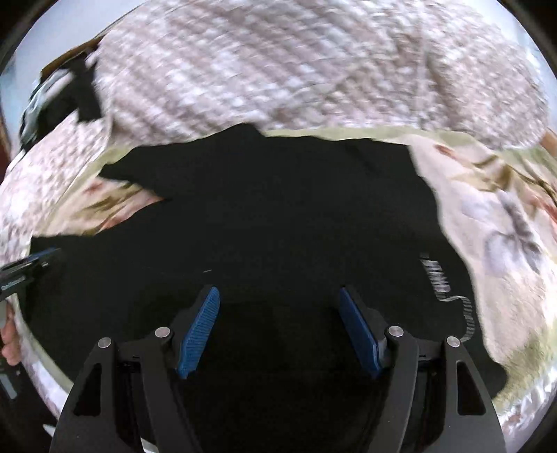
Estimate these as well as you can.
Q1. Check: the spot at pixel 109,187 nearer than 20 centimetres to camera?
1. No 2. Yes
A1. 1

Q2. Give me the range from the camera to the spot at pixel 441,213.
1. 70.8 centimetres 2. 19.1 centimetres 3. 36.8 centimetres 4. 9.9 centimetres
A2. 2

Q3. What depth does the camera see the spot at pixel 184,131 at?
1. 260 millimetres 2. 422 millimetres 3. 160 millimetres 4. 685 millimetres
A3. 2

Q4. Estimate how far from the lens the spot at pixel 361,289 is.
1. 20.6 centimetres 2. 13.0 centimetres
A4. 2

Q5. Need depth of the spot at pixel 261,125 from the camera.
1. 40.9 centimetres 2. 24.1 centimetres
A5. 1

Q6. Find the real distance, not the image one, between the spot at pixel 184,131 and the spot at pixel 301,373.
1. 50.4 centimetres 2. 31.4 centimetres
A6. 1

